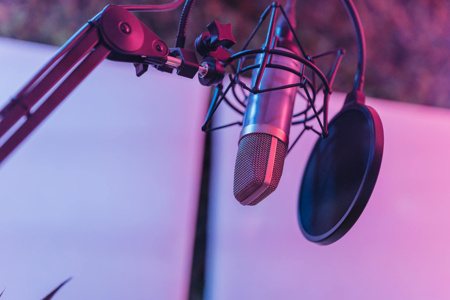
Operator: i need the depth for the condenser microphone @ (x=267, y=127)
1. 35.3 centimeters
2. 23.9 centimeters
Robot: 1
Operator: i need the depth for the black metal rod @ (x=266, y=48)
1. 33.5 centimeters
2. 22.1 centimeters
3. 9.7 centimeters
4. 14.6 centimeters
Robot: 1
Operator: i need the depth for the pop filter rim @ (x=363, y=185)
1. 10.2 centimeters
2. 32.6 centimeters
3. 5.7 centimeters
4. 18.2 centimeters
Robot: 2
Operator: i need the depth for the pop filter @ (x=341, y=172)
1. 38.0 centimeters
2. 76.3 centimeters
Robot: 1
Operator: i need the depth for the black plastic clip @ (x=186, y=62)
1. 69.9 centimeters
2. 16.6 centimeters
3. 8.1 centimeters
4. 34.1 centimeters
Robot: 4
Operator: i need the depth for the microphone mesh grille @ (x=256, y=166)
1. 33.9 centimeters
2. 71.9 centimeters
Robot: 1
